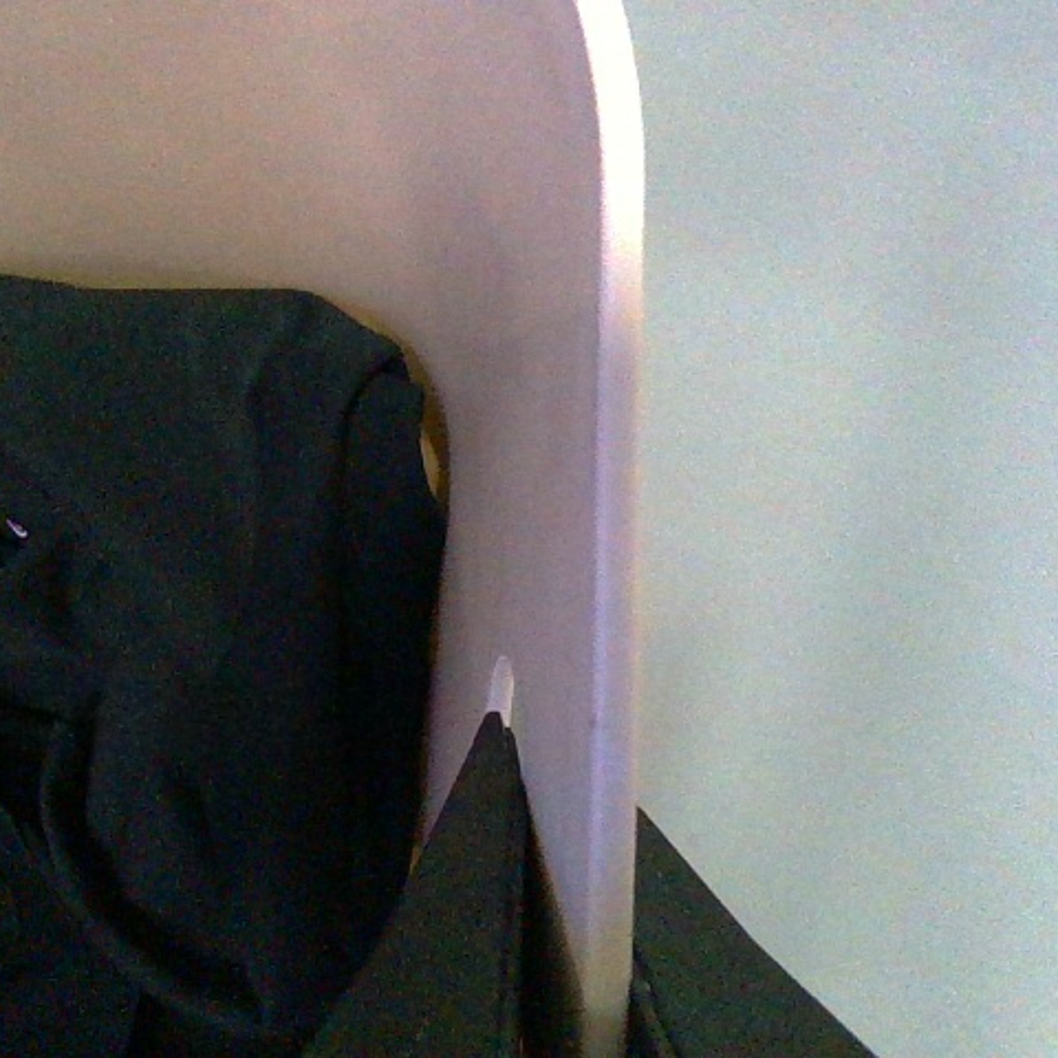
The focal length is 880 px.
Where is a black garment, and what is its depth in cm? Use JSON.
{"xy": [137, 594], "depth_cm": 21.0}
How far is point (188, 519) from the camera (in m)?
0.205
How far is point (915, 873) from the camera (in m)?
0.338
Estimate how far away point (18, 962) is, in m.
0.219
